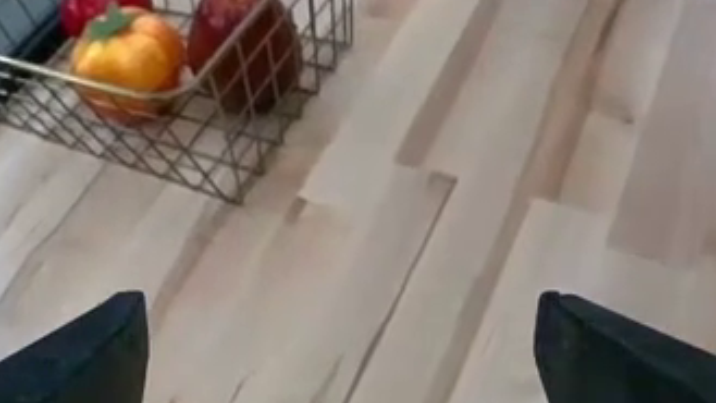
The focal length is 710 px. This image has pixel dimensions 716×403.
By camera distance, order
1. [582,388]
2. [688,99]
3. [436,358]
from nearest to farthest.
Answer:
[582,388] < [436,358] < [688,99]

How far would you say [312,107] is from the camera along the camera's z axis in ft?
1.578

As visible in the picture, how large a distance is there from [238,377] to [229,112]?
0.199 m

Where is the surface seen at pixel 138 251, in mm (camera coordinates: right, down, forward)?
(-136, 31, 424)

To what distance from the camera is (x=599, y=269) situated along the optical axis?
0.377 metres

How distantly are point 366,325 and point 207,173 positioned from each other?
0.155 metres

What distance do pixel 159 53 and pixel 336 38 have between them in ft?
0.433

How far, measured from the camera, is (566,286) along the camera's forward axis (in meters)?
0.374

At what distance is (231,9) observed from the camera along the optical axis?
432 millimetres

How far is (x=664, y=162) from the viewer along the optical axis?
0.415 meters

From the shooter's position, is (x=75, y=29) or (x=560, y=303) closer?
(x=560, y=303)

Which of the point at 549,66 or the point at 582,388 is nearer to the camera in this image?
the point at 582,388

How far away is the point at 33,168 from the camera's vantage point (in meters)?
0.484

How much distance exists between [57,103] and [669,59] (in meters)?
0.430

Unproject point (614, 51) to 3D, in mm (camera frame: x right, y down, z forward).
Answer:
(164, -97, 475)

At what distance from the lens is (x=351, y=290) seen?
388mm

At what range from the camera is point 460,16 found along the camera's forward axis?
1.698 feet

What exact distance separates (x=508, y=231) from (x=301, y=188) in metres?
0.126

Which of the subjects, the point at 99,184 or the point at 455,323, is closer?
the point at 455,323

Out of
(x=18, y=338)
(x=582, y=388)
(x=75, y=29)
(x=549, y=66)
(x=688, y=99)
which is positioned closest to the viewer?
(x=582, y=388)

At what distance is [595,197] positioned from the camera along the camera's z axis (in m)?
0.406

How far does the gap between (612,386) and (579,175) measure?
1.126 feet

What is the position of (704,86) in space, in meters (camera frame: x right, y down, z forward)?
(0.205, -0.069, 0.446)
